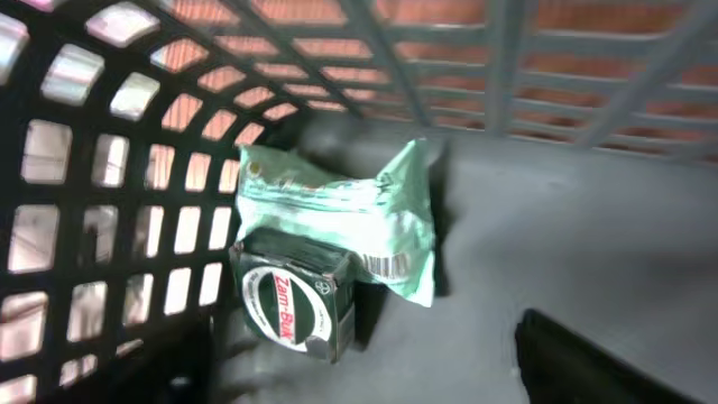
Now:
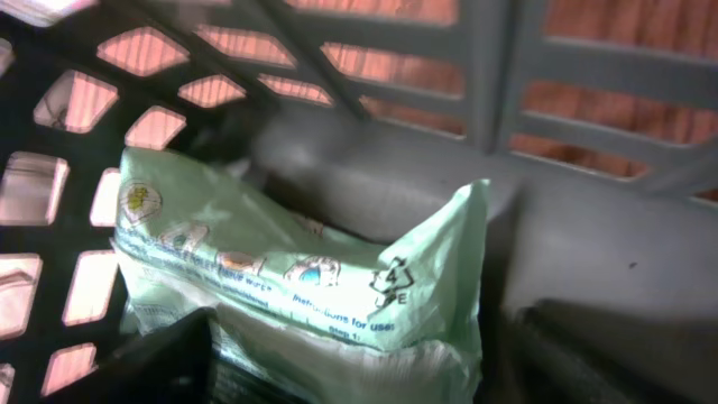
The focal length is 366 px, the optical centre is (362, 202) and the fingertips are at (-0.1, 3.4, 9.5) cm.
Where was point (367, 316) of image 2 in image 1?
[374, 200]
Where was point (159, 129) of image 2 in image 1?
[251, 135]
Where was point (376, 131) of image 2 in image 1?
[369, 124]
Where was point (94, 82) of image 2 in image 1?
[226, 114]
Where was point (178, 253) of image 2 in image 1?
[281, 189]
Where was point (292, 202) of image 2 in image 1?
[328, 166]
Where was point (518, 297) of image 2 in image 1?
[451, 199]
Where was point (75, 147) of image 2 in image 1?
[214, 148]
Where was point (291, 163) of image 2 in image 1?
[323, 146]
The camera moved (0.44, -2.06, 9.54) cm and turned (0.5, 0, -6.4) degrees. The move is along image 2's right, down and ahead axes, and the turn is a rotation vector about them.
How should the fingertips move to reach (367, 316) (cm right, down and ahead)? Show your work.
In image 1: (374, 200)
Lens distortion: small
With the camera's turn undone = (374, 200) rotated by (-0.5, 0, 6.4) degrees = (374, 205)
Disparity in y = 205 - 316 = -111 px
Pixels from centre = 205 - 202 = 3 px
Depth = (focal length × move down - pixels from centre × move ahead) / disparity = (366 × (-2.06) - 3 × 9.54) / (-111) = (-753.96 - 28.62) / (-111) = -782.58 / (-111) = 7.1 cm
Right of the camera = (x - centre x) × depth / focal length = (367 - 362) × 7.1 / 366 = 0.1 cm
Down from the camera = (y - centre y) × depth / focal length = (316 - 202) × 7.1 / 366 = 2.2 cm
Offset = (right, down, depth) - fingertips = (0.1, 2.2, 7.1) - (-0.1, 3.4, 9.5) = (0.2, -1.2, -2.4) cm
Would the fingertips close on that exact spot? no
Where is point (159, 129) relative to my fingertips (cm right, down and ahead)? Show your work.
In image 1: (251, 135)
Lens distortion: small
With the camera's turn undone = (251, 135) rotated by (-0.5, 0, 6.4) degrees = (259, 126)
Disparity in x = 259 - 159 = 100 px
Pixels from centre = 259 - 362 = -103 px
Depth = (focal length × move right - pixels from centre × move ahead) / disparity = (366 × 0.44 - (-103) × 9.54) / 100 = (161.04 - (-982.62)) / 100 = 1143.66 / 100 = 11.4 cm
Right of the camera = (x - centre x) × depth / focal length = (159 - 362) × 11.4 / 366 = -6.3 cm
Down from the camera = (y - centre y) × depth / focal length = (129 - 202) × 11.4 / 366 = -2.3 cm
Offset = (right, down, depth) - fingertips = (-6.3, -2.3, 11.4) - (-0.1, 3.4, 9.5) = (-6.2, -5.7, 1.9) cm
Would the fingertips close on that exact spot? no
